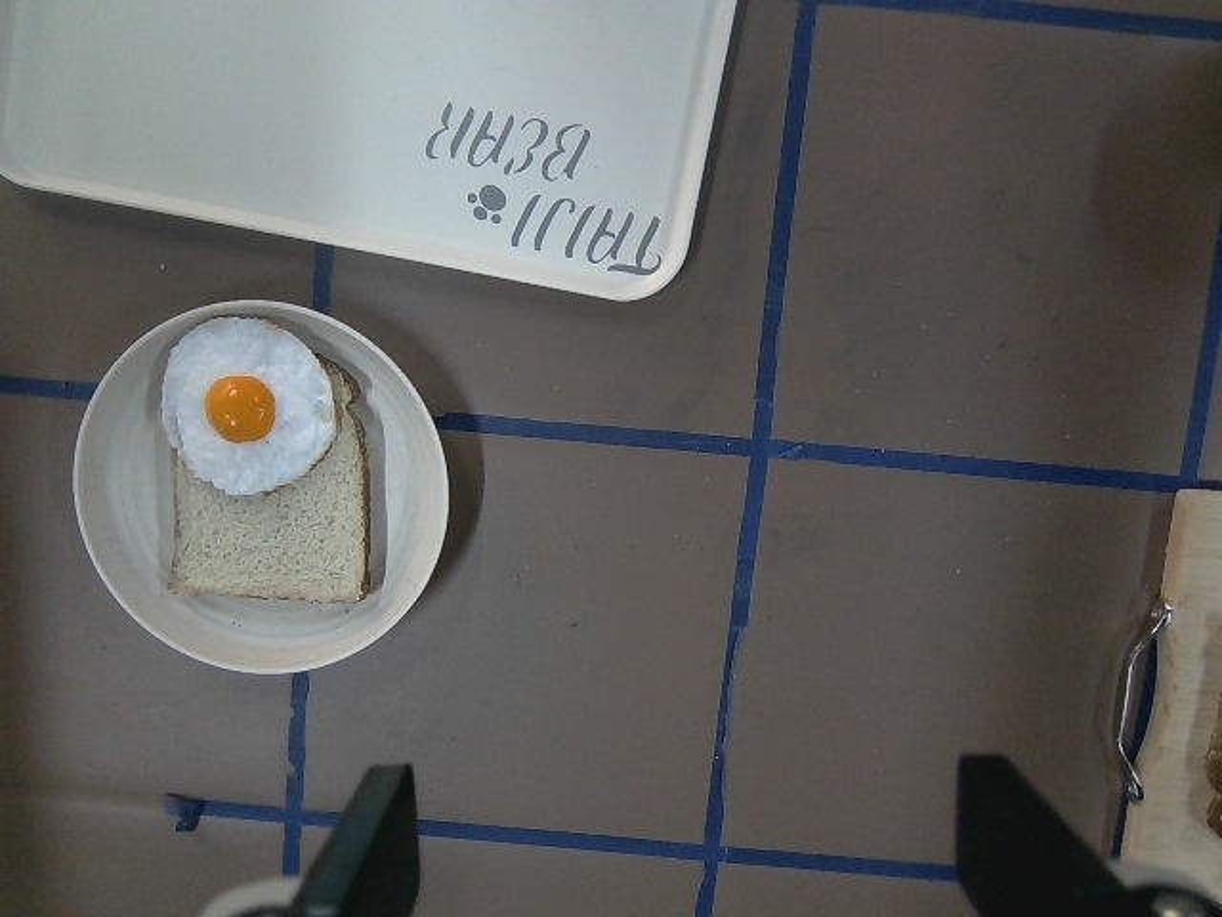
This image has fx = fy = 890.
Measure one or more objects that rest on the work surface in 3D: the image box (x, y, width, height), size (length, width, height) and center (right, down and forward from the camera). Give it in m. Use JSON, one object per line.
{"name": "white plate", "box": [73, 300, 376, 372], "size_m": [0.194, 0.192, 0.026], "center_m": [-0.184, 0.017, 0.479]}

